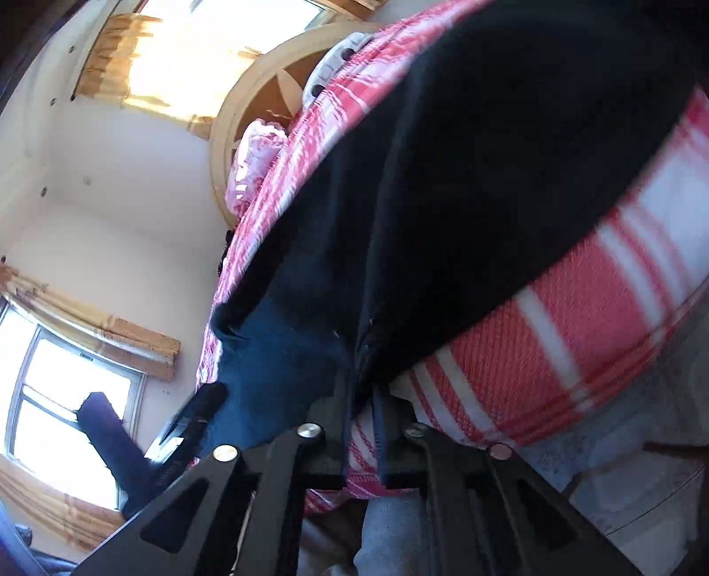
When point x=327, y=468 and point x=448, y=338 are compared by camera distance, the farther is point x=448, y=338.
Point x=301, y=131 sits 85 cm from the camera.
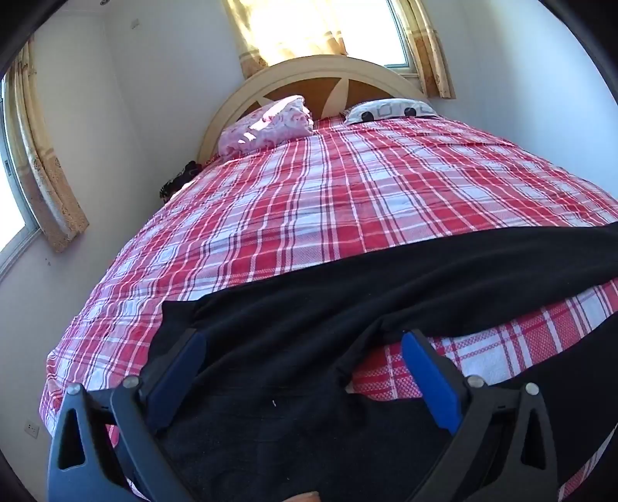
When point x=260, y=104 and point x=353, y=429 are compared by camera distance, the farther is point x=260, y=104.
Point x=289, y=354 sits 21 cm from the camera.
